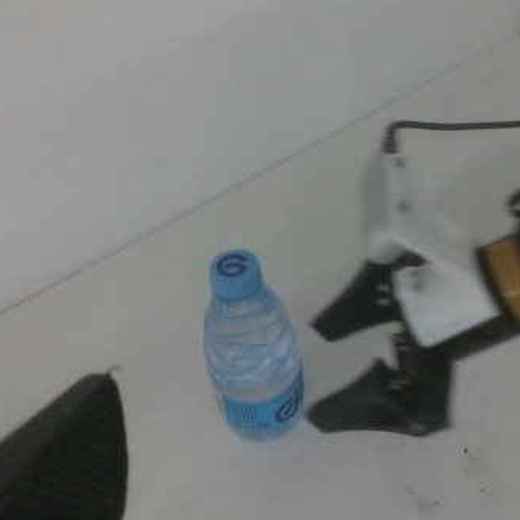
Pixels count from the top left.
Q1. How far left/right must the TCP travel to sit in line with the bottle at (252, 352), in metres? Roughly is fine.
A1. Best guess: 0.05 metres left.

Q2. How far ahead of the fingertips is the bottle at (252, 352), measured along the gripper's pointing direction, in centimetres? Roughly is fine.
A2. 30 centimetres forward.

